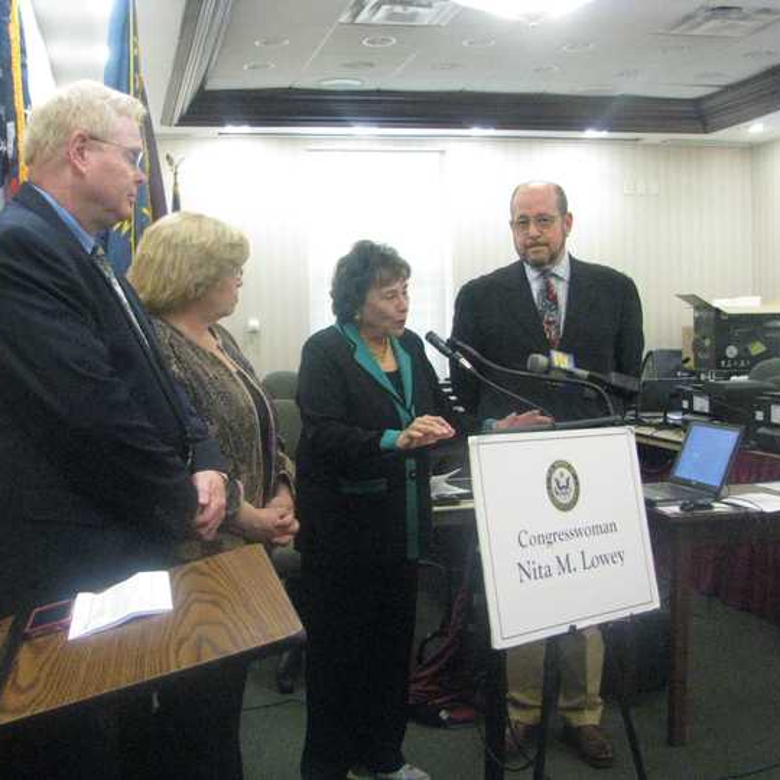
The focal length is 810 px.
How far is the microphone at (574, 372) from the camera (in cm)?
157.8
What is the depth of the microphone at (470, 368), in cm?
172.7
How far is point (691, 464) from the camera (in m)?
2.623
